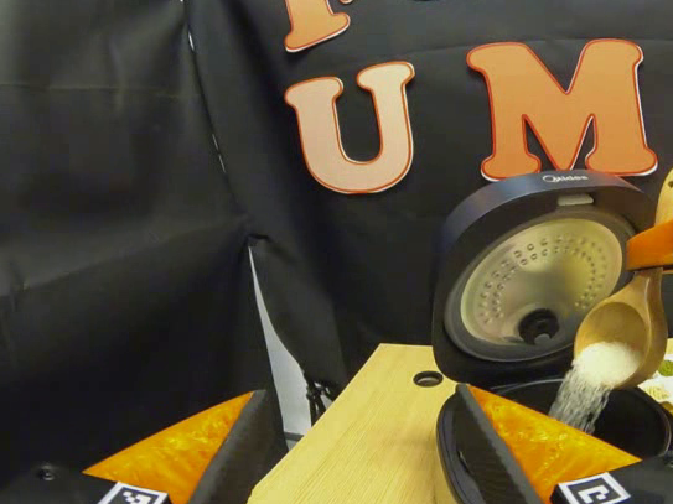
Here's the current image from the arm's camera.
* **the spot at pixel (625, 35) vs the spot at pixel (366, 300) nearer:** spot at pixel (625, 35)
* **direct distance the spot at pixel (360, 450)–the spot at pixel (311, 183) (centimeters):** 71.2
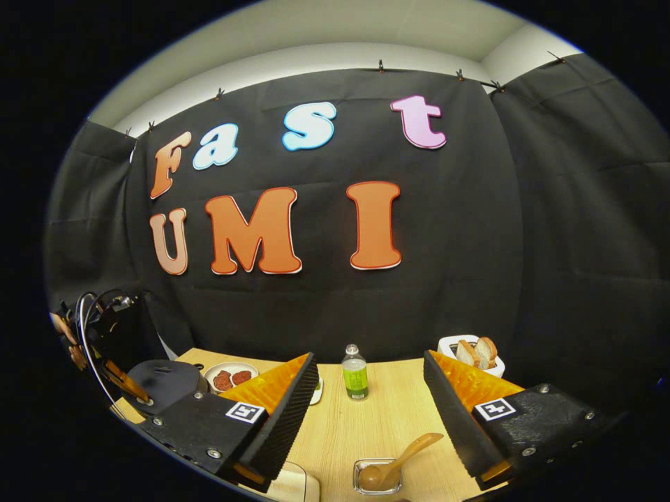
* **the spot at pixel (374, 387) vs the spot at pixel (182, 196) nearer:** spot at pixel (374, 387)
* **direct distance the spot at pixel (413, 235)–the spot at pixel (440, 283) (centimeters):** 20.8
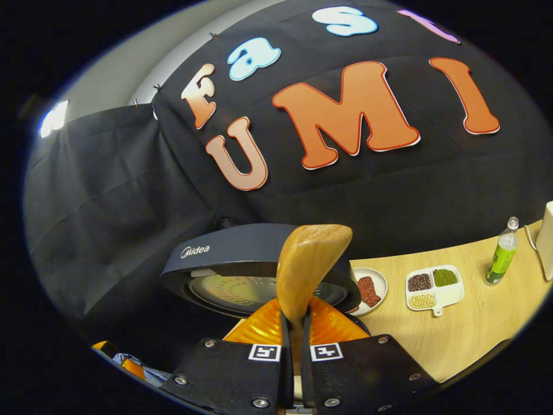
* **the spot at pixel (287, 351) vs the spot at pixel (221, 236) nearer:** spot at pixel (287, 351)
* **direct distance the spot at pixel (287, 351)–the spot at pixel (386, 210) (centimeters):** 56.1
